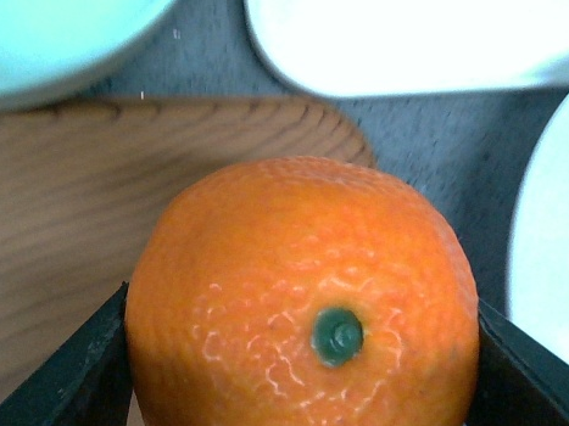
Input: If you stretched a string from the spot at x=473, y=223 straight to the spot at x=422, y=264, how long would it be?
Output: 13.2 centimeters
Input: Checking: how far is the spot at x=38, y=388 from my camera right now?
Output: 6.7 centimeters
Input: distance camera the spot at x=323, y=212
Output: 8.0 centimeters
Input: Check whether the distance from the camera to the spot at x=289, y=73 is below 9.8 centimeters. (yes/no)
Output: no
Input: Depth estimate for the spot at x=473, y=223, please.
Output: 20.2 centimeters
